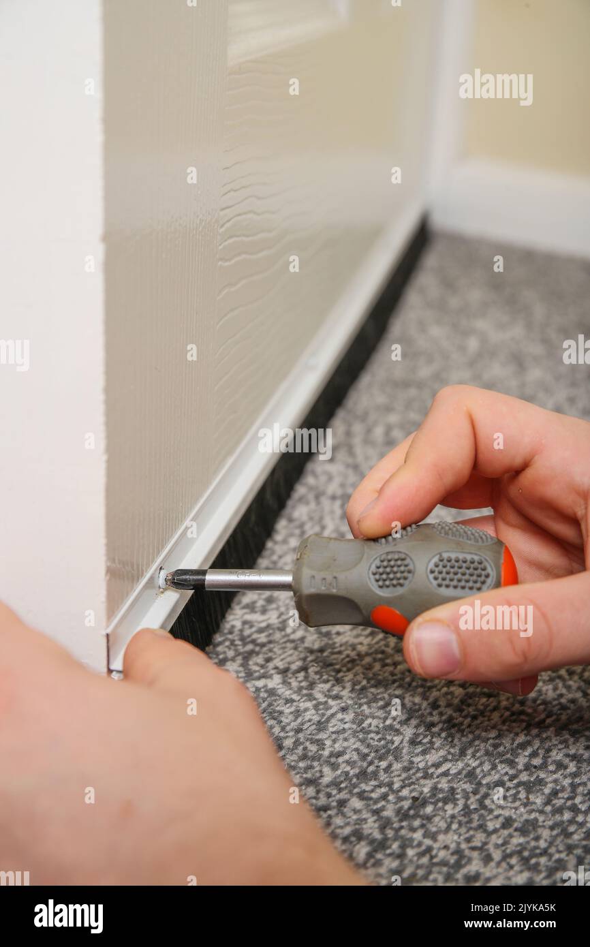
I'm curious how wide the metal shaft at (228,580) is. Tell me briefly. Looks like 0.2 in.
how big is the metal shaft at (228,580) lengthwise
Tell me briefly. About 1.4 in, I think.
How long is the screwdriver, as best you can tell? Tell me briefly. 3.5 in or so.
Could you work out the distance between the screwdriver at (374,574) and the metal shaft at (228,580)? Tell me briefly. About 1.8 in apart.
